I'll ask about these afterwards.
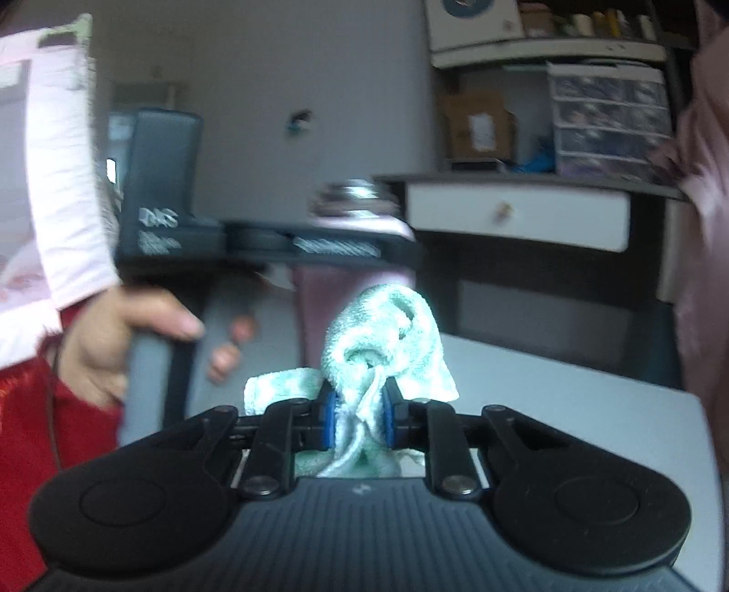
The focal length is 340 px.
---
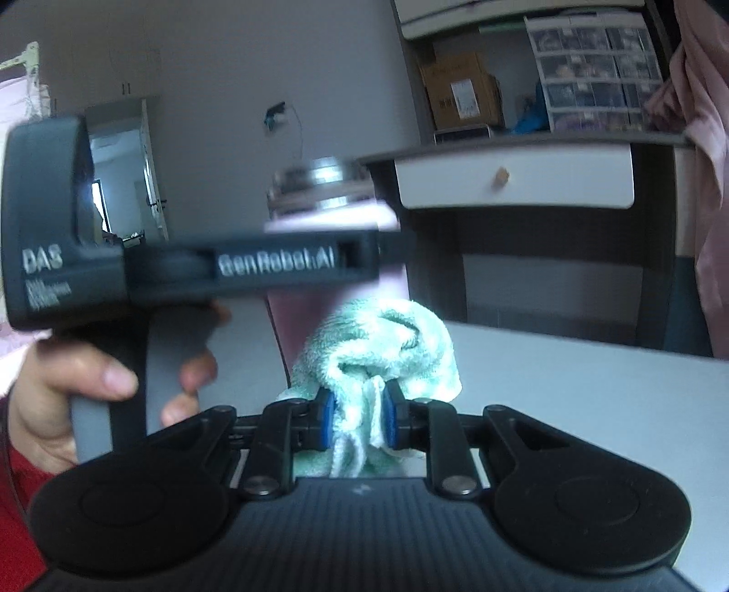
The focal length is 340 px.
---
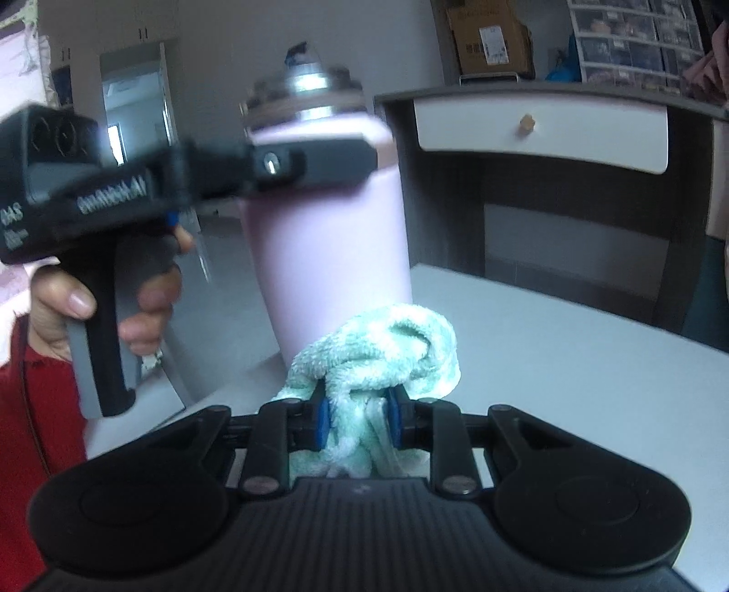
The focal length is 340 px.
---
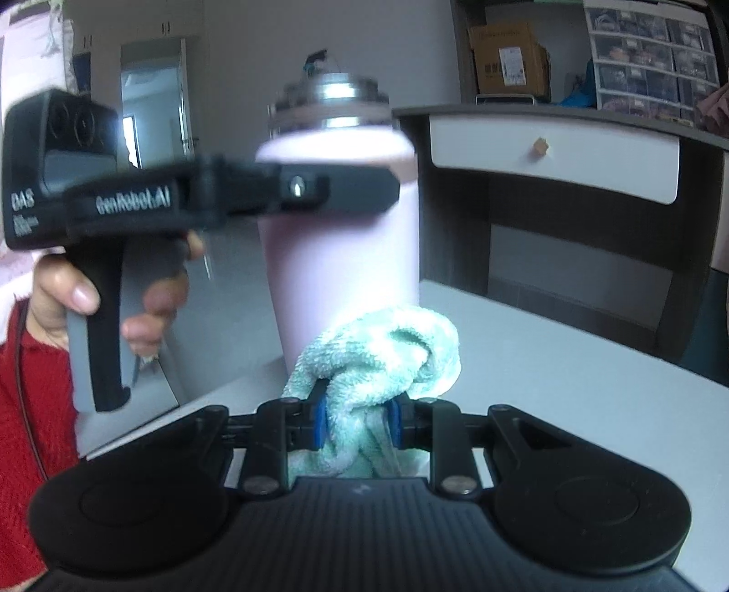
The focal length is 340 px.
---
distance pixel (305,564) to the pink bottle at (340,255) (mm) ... 118
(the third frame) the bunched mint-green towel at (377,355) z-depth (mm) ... 115
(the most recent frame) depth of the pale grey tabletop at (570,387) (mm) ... 219
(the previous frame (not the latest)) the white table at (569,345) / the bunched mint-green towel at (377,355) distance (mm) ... 202
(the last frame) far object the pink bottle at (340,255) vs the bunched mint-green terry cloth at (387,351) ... pink bottle
